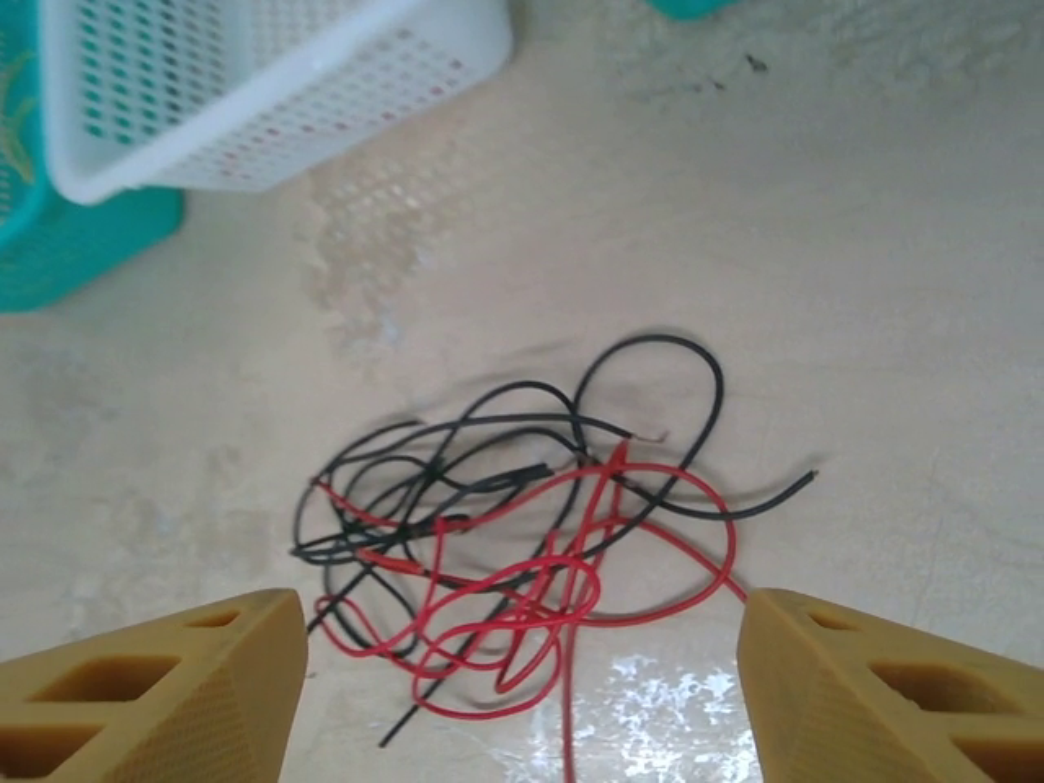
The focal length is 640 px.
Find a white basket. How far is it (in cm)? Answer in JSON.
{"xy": [180, 93], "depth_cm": 38.5}
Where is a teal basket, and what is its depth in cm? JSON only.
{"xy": [59, 243], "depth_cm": 39.6}
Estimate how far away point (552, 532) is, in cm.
29.4
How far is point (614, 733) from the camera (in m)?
0.274
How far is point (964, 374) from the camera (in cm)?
22.6
